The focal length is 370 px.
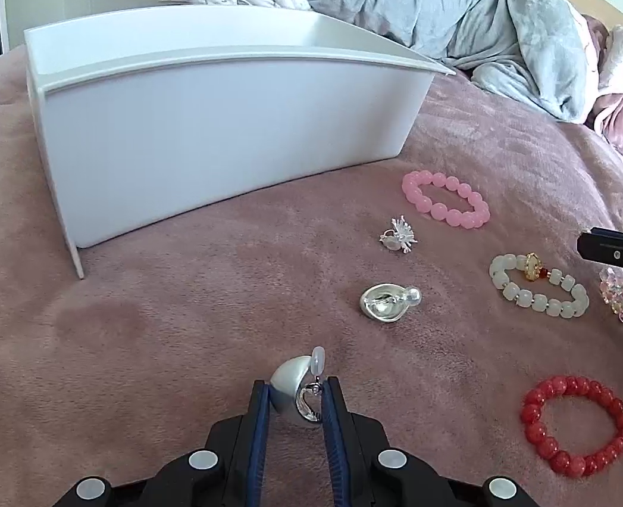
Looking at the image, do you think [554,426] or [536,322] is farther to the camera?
[536,322]

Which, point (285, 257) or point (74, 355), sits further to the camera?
point (285, 257)

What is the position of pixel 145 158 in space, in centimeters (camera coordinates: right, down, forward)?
(-7.7, -4.7, 15.7)

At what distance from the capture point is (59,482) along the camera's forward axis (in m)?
0.085

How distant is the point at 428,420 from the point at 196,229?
14.7 centimetres

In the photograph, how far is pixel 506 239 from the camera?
0.794 feet

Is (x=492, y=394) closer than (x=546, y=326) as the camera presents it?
Yes

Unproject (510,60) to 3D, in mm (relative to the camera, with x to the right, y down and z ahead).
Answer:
(448, -447, 651)

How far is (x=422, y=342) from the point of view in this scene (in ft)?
0.531

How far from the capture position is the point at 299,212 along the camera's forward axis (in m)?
0.212

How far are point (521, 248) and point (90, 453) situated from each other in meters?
0.280

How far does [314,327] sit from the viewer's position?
155 millimetres

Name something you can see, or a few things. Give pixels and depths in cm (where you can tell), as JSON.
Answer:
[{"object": "silver dome earring", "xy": [294, 395], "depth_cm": 10.9}, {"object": "pink bead bracelet", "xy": [444, 198]}, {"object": "red bead bracelet", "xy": [576, 424]}, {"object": "white bin", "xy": [220, 127], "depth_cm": 17.4}, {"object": "silver snowflake brooch", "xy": [399, 238], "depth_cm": 20.4}, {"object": "gold charm", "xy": [532, 267], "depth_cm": 21.5}]

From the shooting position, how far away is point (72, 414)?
4.10 inches

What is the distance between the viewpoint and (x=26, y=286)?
0.138 metres

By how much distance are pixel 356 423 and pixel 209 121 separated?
148mm

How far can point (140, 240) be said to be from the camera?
176 millimetres

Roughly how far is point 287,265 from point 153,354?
7.8cm
